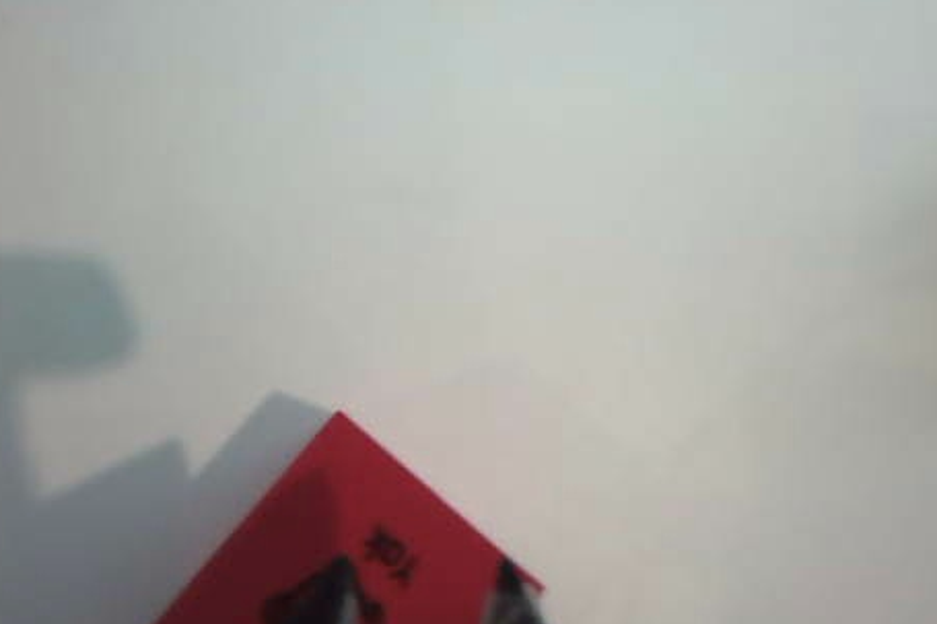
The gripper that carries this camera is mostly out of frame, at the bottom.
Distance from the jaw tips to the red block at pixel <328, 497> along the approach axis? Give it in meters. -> The red block at pixel <328, 497> is 0.056 meters ahead.
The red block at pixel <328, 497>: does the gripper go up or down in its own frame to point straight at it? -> In the gripper's own frame, pointing straight at the red block at pixel <328, 497> requires the gripper to move down.
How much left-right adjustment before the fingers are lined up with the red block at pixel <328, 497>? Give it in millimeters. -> Roughly 24 millimeters to the left for the red block at pixel <328, 497>.
